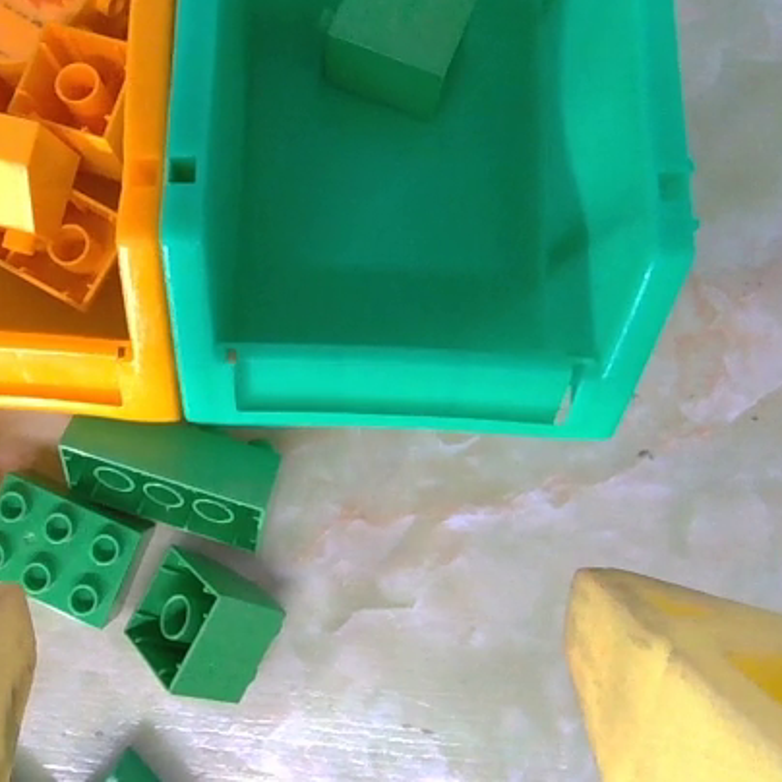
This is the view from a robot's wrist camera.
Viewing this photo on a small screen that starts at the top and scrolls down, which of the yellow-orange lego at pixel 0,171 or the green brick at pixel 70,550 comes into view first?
the yellow-orange lego
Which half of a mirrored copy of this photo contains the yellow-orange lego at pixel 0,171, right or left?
right
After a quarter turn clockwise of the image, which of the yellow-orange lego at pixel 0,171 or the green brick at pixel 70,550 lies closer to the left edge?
the green brick
